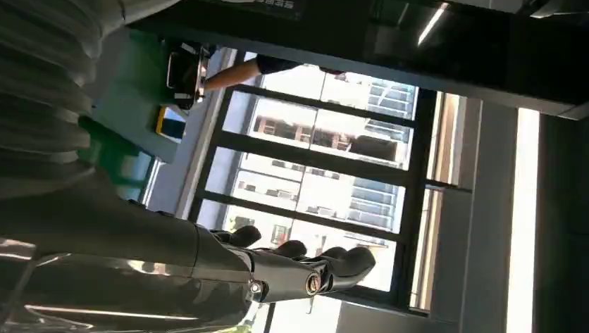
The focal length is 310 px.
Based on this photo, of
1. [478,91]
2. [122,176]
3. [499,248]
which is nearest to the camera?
[478,91]

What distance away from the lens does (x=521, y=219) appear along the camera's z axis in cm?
180.6

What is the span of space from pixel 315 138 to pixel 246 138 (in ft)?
2.161

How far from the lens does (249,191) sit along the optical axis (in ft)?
9.524

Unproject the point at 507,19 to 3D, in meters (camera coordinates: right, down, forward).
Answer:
(0.350, -0.242, 0.497)

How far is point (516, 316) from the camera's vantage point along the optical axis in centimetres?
174.6

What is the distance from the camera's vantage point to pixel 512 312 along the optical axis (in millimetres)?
1781

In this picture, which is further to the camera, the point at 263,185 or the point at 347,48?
the point at 263,185

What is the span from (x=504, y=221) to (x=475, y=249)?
334 mm

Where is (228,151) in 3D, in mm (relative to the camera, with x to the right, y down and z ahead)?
(-633, -142, 2936)

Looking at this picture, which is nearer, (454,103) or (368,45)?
(368,45)

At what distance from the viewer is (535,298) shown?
1647mm

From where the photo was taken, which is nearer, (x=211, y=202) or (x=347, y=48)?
(x=347, y=48)

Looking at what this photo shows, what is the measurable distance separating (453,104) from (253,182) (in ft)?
6.811

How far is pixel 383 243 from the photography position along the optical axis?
2812mm

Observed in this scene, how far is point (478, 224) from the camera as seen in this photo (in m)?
2.451

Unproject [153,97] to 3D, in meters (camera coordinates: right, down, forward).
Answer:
(-0.340, -0.167, 0.735)

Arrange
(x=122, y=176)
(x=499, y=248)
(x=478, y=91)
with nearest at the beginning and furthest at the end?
1. (x=478, y=91)
2. (x=122, y=176)
3. (x=499, y=248)

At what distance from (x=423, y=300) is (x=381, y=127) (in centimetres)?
163.8

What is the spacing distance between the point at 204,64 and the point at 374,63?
1.618 feet

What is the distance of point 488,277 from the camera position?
2385 mm

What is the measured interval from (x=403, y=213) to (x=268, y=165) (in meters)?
1.343

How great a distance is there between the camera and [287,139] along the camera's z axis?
9.686 ft
